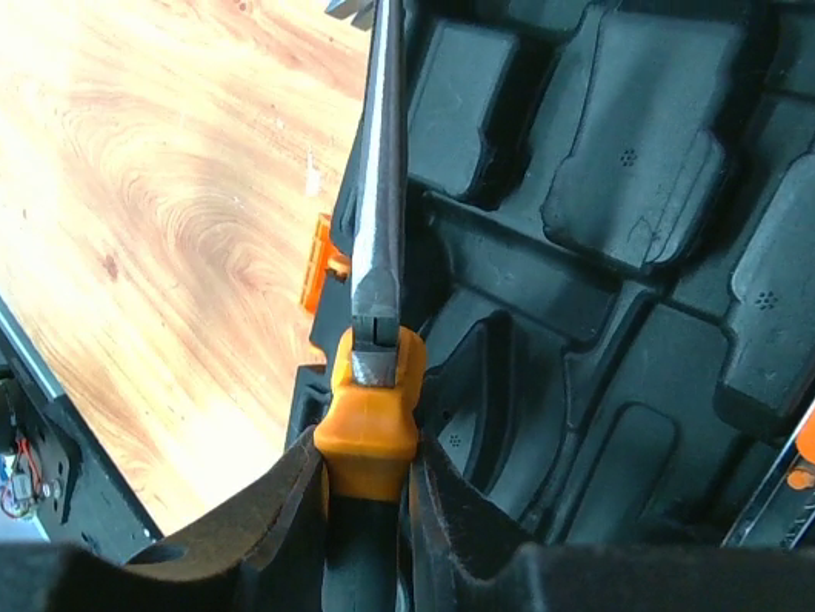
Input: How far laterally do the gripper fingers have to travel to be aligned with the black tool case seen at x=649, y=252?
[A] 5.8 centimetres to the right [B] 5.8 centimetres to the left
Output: A
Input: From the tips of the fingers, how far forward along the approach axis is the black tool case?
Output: 1.4 centimetres
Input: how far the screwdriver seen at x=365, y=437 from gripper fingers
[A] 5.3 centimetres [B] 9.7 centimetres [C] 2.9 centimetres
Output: C
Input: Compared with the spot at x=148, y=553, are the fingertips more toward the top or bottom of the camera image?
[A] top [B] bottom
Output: A
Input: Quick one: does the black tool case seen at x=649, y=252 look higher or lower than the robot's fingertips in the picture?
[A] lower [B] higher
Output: B
